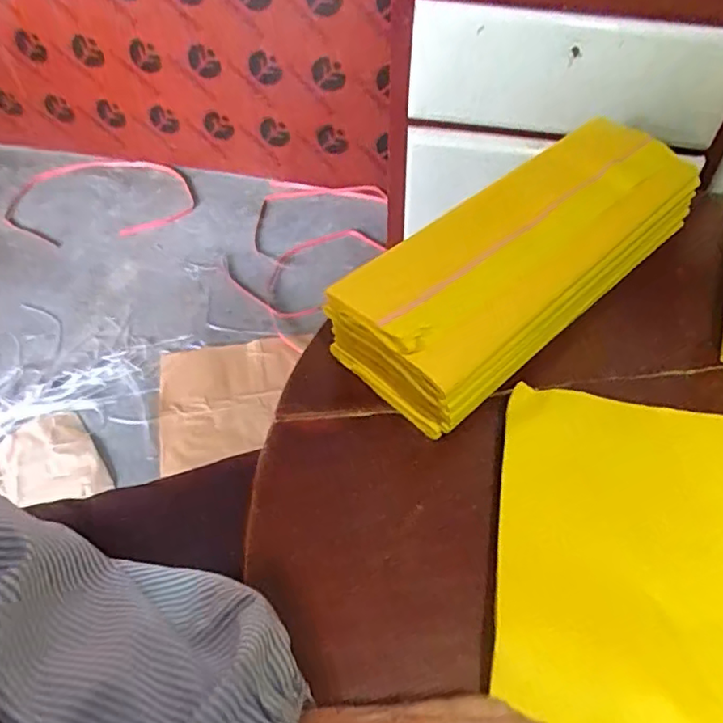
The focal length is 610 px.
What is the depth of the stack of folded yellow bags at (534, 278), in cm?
51.0
